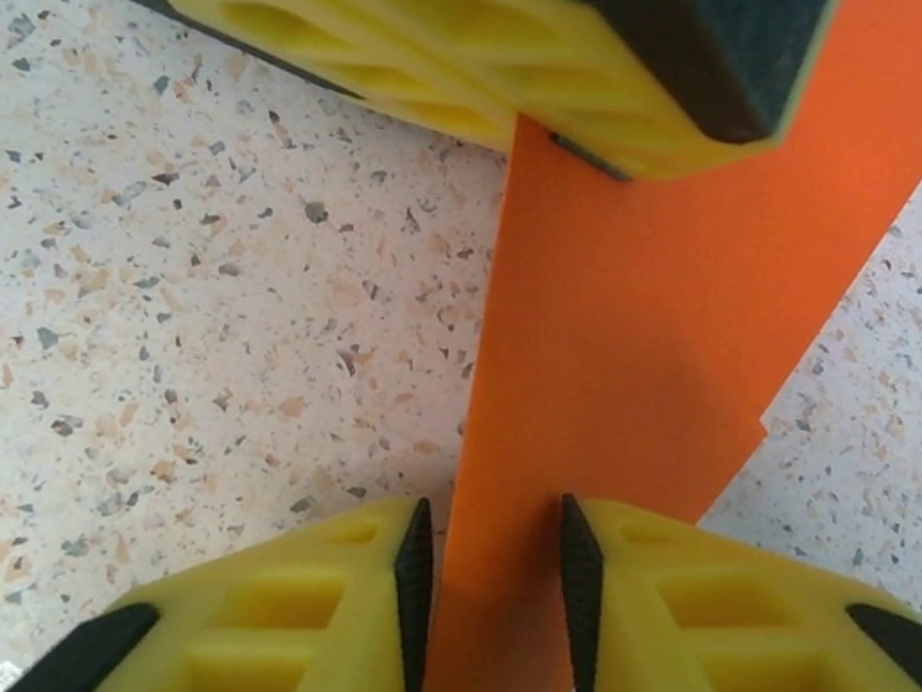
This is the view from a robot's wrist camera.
Tell me whether the orange paper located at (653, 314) is left or right of the end effector.
Right.

How far ahead of the fingertips is the orange paper, measured along the gripper's pointing direction? In meters, please.
0.022 metres.

According to the camera on the gripper, do we move up or down to point at the orange paper?
Up.

